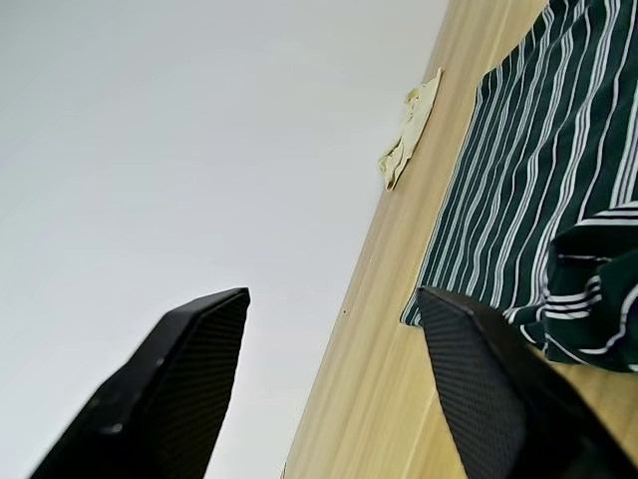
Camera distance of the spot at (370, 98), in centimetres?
66.1cm
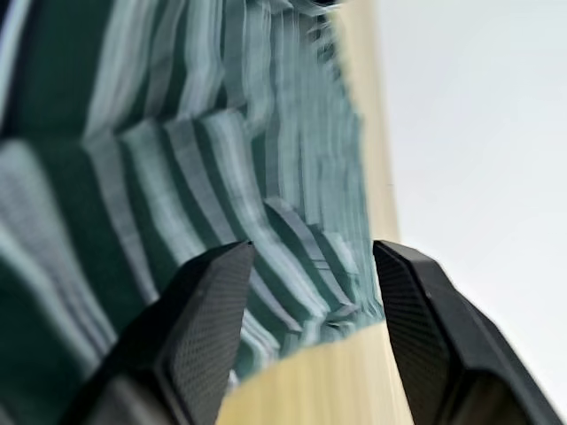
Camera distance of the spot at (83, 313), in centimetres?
11.3cm
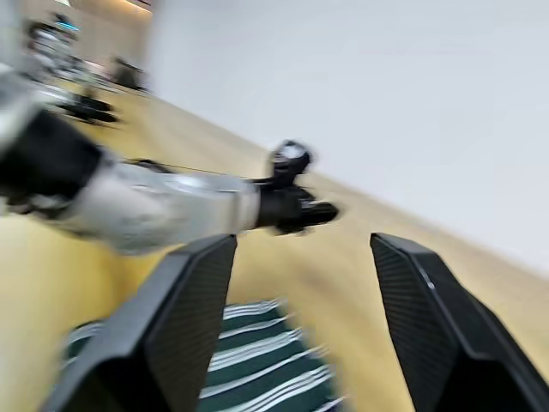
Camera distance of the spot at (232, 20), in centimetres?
113.1cm
